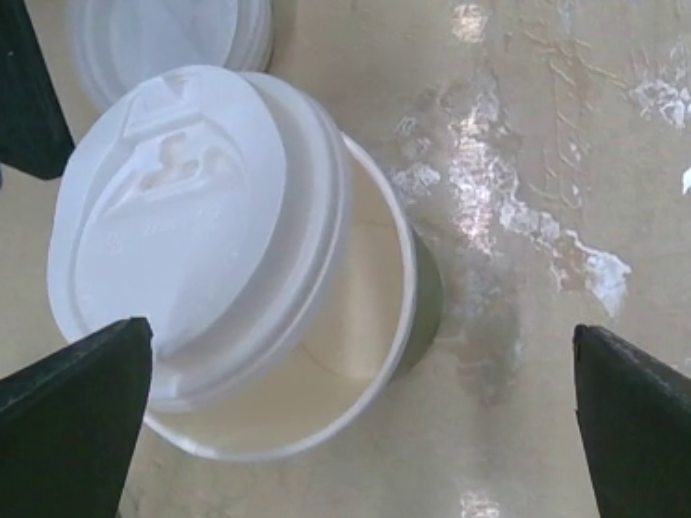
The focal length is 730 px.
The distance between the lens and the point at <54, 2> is 353 mm.
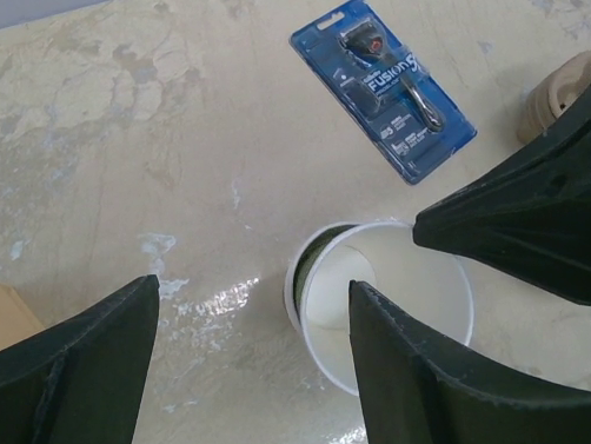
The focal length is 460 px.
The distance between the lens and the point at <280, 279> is 408 mm.
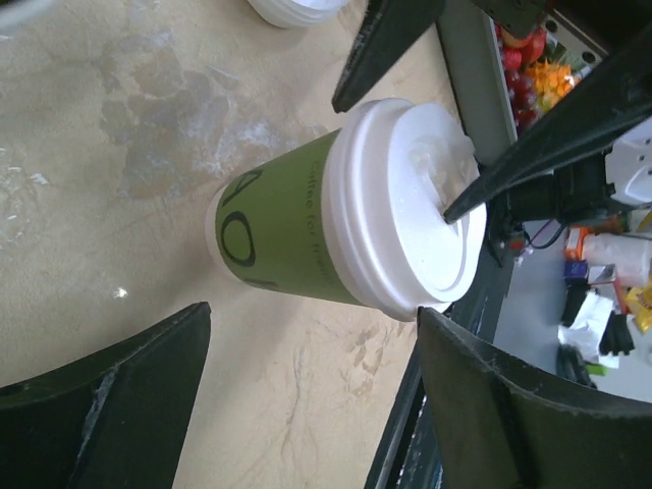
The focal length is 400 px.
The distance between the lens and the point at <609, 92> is 117 mm.
